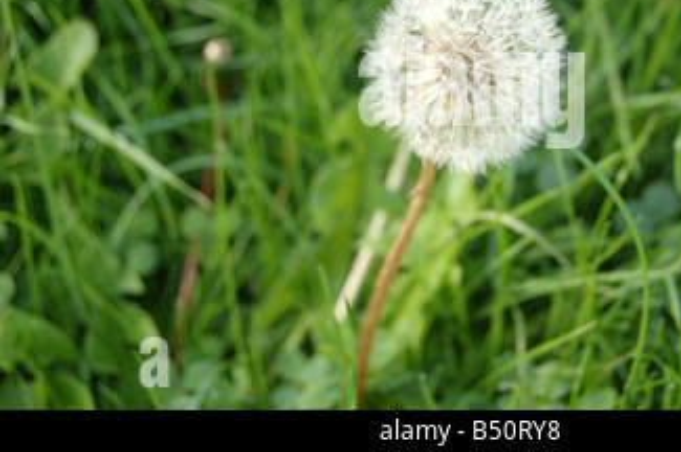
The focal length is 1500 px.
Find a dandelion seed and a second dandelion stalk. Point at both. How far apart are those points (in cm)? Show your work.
Dandelion seed: pixel (464, 68), depth: about 31.5 cm
Second dandelion stalk: pixel (390, 273), depth: about 33.9 cm
Difference in the image plane: about 4.9 cm
Depth difference = 33.9 - 31.5 = 2.4 cm
Straight-line distance = sqrt(difference in the image plane^2 + depth difference^2) = sqrt(4.9^2 + 2.4^2) = 5.5 cm
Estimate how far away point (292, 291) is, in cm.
39.5
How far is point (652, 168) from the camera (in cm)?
42.6
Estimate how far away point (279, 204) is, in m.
0.420
